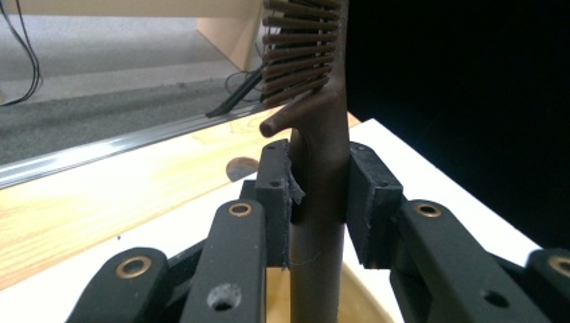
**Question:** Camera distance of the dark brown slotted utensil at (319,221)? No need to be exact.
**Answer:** 9 cm

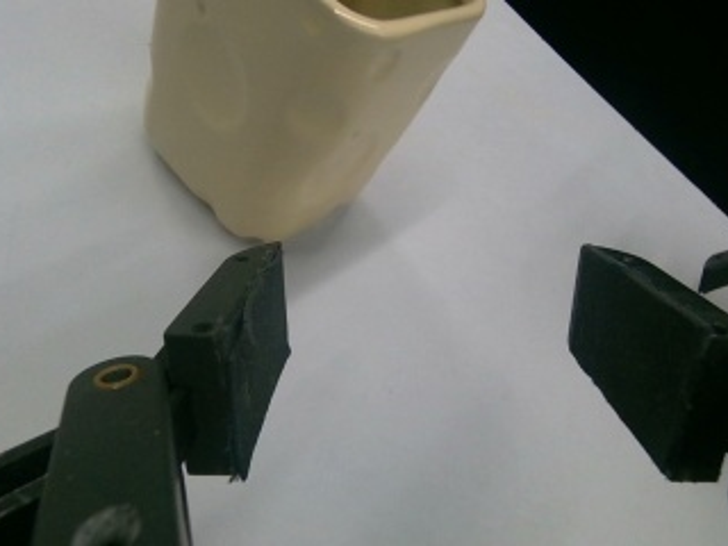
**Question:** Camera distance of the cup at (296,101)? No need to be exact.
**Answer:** 14 cm

